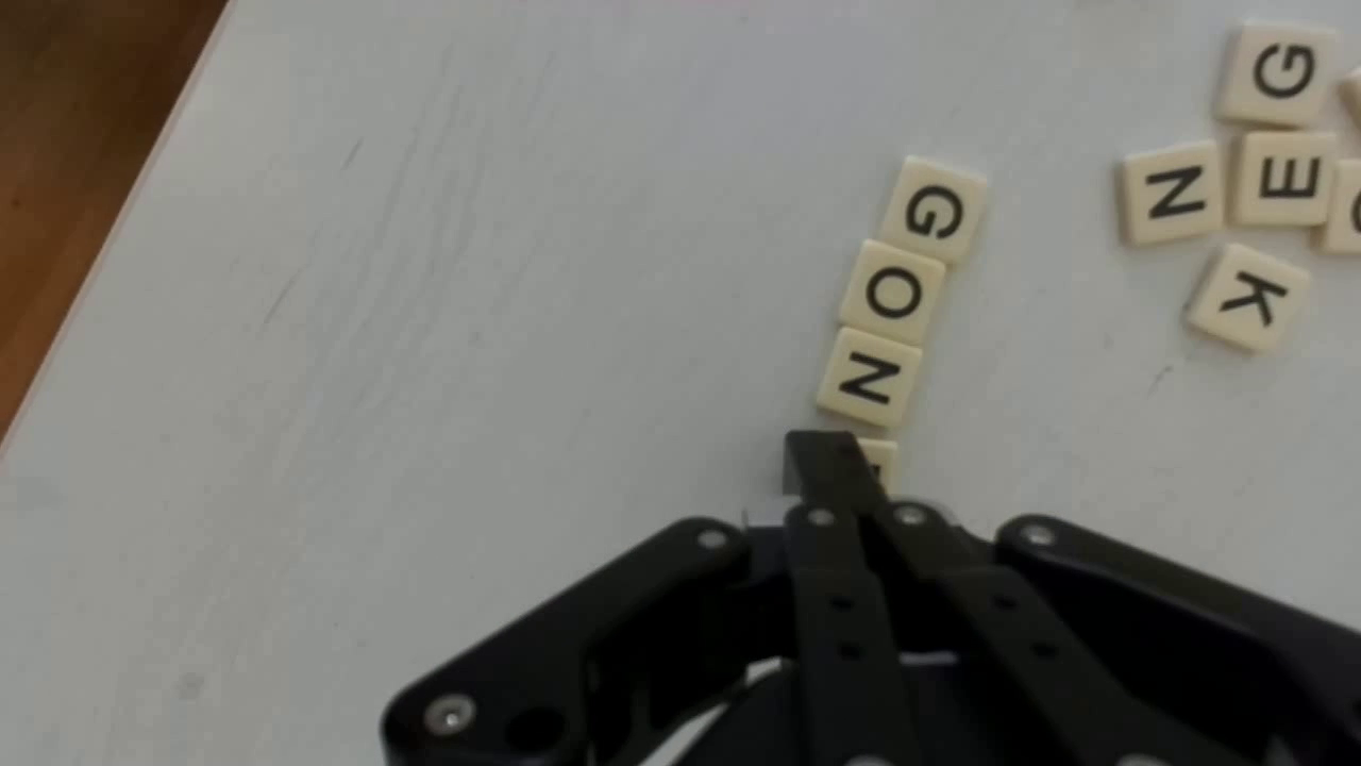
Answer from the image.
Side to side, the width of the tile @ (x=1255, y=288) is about 2 centimeters.
